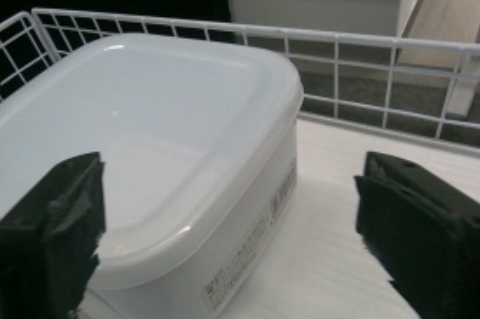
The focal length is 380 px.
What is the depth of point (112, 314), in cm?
15.6
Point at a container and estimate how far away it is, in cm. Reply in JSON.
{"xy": [180, 105], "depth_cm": 14.8}
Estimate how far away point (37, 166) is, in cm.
14.0
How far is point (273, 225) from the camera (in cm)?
15.9
